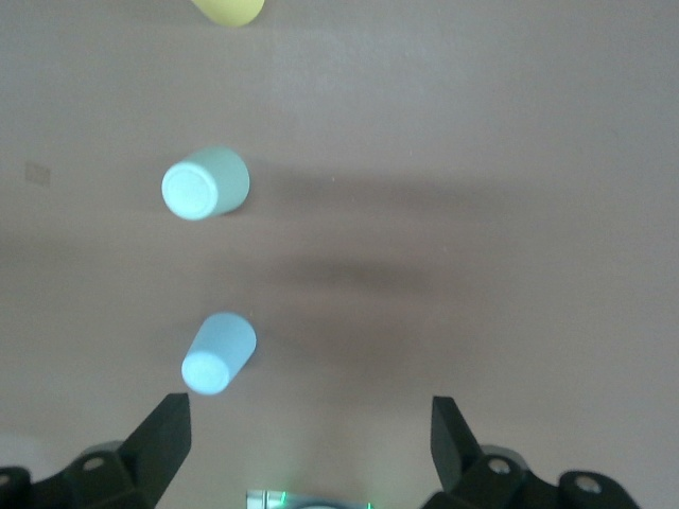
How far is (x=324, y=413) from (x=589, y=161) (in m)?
0.457

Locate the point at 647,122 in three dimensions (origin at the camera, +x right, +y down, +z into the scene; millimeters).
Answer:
(320, -140, 426)

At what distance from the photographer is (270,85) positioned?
436 millimetres

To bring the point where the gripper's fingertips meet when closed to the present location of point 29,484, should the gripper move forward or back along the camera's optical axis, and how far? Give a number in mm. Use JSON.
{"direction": "back", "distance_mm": 63}

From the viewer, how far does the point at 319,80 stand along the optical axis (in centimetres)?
43.2

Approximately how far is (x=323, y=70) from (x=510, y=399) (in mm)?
475

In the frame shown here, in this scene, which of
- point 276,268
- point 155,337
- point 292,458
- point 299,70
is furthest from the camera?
point 292,458

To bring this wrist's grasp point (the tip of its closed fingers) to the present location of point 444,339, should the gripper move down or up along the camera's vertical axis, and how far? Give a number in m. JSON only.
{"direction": "down", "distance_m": 0.048}

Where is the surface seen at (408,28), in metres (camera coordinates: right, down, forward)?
(0.067, -0.230, 0.410)

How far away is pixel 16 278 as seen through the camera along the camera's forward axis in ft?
1.751

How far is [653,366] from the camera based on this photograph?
1.708ft

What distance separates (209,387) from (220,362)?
0.124 feet

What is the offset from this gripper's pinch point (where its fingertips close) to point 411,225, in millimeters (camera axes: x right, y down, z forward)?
(91, -96, 315)

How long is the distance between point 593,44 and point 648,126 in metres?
0.106

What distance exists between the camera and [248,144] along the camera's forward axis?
459mm

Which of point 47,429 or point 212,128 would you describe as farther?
point 47,429

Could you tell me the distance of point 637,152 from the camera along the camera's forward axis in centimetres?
43.6

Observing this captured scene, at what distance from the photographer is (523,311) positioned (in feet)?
1.658

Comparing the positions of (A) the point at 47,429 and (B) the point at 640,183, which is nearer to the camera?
(B) the point at 640,183

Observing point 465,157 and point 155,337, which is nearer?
point 465,157

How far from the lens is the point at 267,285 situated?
51.6 centimetres

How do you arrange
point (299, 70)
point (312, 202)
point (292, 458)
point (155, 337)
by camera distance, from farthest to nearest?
point (292, 458) > point (155, 337) > point (312, 202) > point (299, 70)

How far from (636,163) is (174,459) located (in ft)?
1.678

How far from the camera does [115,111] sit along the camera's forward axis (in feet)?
1.493

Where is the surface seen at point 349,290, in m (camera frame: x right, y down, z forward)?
(0.009, 0.042, 0.510)

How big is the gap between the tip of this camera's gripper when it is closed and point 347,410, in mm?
437
